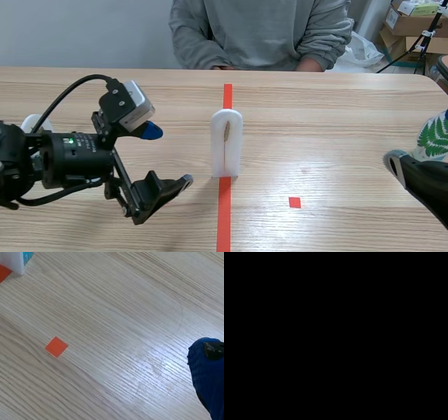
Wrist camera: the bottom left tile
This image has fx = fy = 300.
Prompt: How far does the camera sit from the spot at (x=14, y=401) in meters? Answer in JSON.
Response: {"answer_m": 0.319}

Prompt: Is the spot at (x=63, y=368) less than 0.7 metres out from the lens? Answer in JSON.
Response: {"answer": true}

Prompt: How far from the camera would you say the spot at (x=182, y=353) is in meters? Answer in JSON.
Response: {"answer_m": 0.375}

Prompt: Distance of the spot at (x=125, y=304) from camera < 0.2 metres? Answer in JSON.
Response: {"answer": false}

